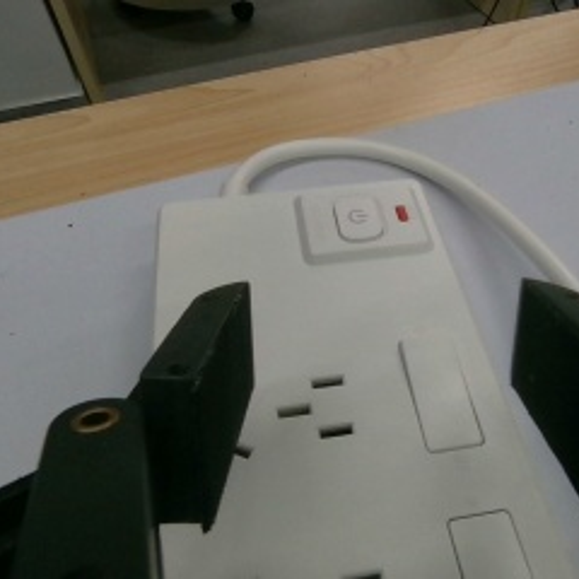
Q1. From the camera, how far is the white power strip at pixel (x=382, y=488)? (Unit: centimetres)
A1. 11.4

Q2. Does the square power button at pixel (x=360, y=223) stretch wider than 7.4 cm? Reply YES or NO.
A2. NO

